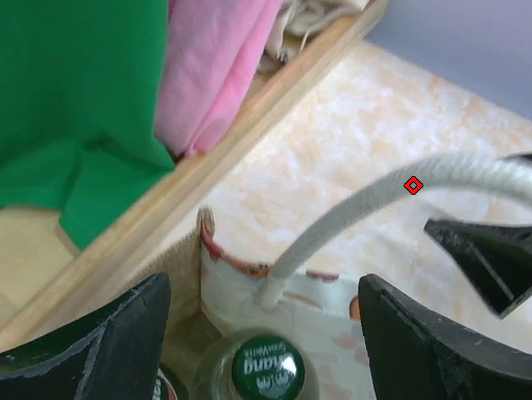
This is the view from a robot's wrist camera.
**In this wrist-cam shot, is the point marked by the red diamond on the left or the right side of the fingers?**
Right

